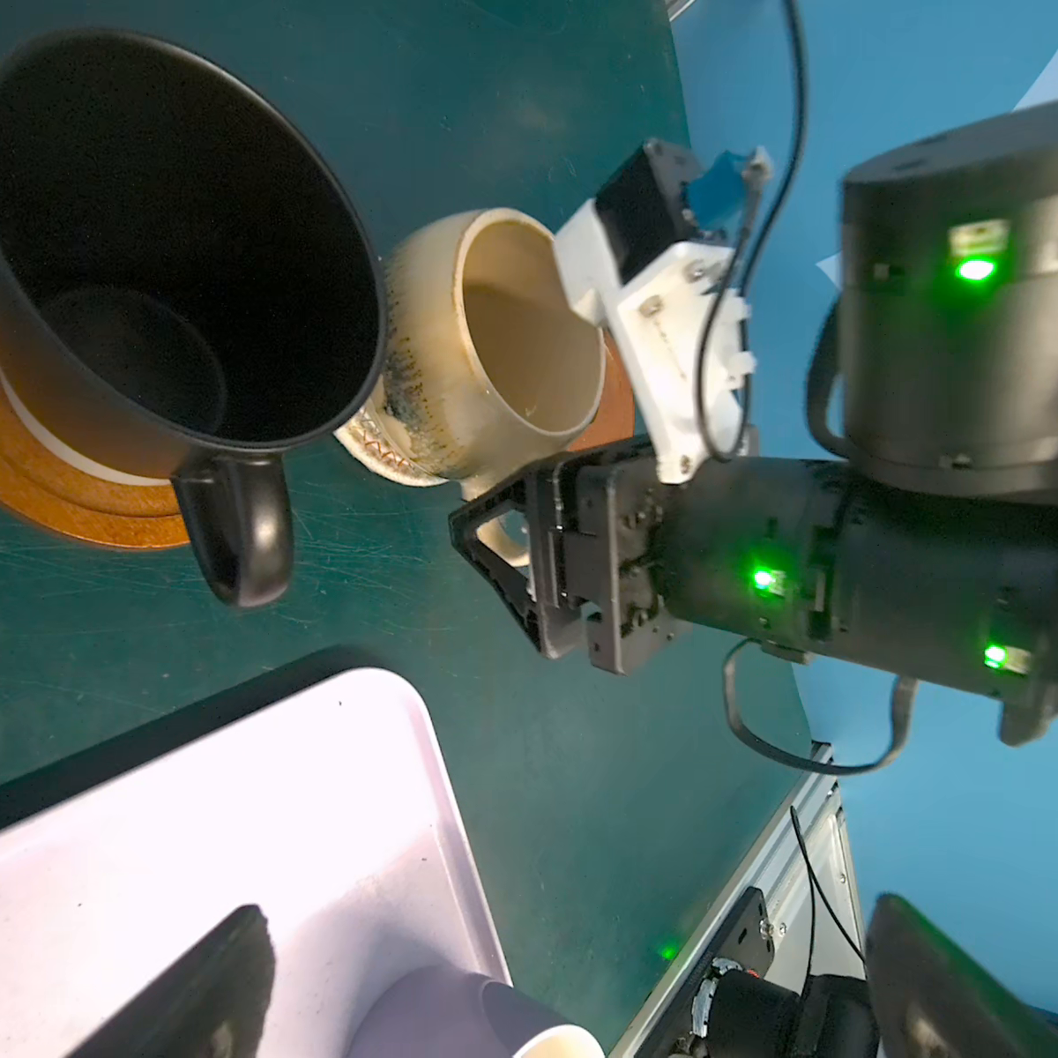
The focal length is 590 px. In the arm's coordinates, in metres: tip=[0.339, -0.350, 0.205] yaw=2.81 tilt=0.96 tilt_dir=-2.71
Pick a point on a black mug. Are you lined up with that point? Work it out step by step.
Black mug: at (173, 257)
Going straight down, the gripper lands at: (203, 779)
Gap right in the image ≈ -0.031 m
Gap up in the image ≈ 0.165 m
Image right, in the arm's axes = (cos(yaw), sin(yaw)) = (cos(2.81), sin(2.81)) = (-0.946, 0.326)
Image up, in the arm's axes = (-sin(yaw), cos(yaw)) = (-0.326, -0.946)
Move = gap right × image right + gap up × image up = -0.031 × (-0.946, 0.326) + 0.165 × (-0.326, -0.946) = (-0.024, -0.166) m
New position = tip + move = (0.339, -0.350) + (-0.024, -0.166) = (0.315, -0.516) m
Distance to move = √((-0.024)² + (-0.166)²) = 0.168 m
Lined up (within 0.02 m)? 0.168 ≥ 0.02, so no
